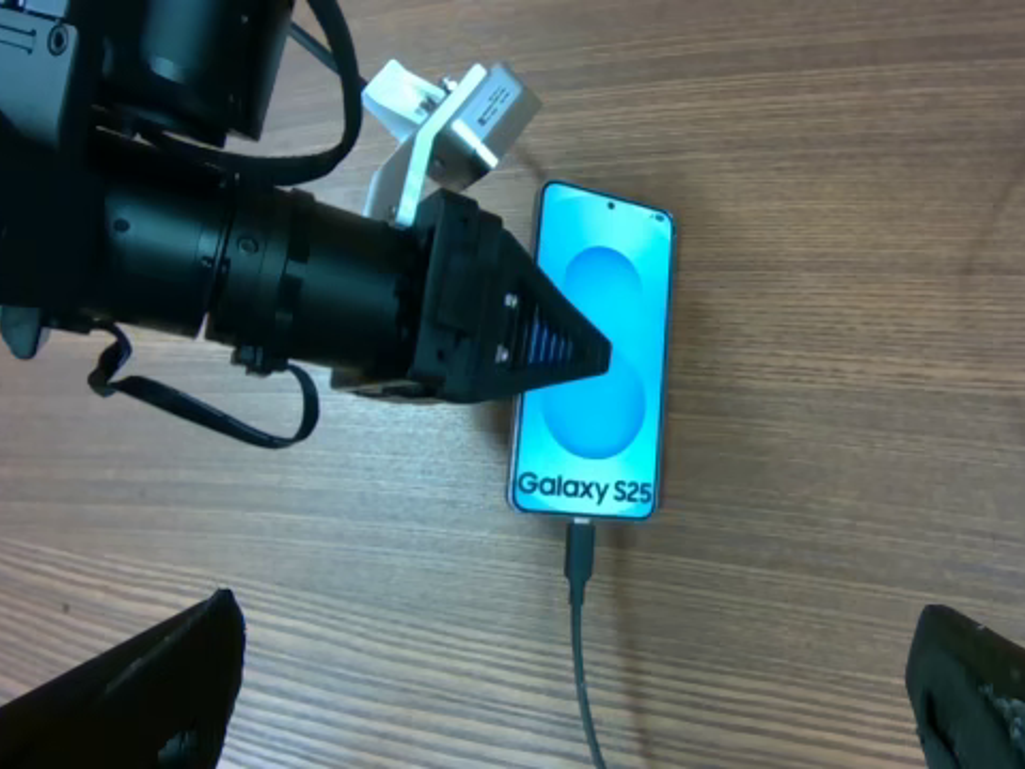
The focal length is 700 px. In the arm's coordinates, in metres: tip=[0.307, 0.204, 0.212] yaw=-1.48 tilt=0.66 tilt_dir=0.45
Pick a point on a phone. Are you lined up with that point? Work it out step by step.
Phone: pixel (590, 419)
Where the gripper would land if it went straight down: (710, 553)
Offset right in the image ~ -0.044 m
Offset up in the image ~ 0.055 m
Image right, in the arm's axes = (cos(yaw), sin(yaw)) = (cos(-1.48), sin(-1.48)) = (0.091, -0.996)
Image up, in the arm's axes = (-sin(yaw), cos(yaw)) = (0.996, 0.091)
Move = offset right * image right + offset up * image up = -0.044 * (0.091, -0.996) + 0.055 * (0.996, 0.091) = (0.051, 0.049) m
Target = tip + move = (0.307, 0.204) + (0.051, 0.049) = (0.358, 0.253) m
Length of the move = sqrt(0.051**2 + 0.049**2) = 0.071 m
Lined up (within 0.02 m)? 0.071 >= 0.02, so no
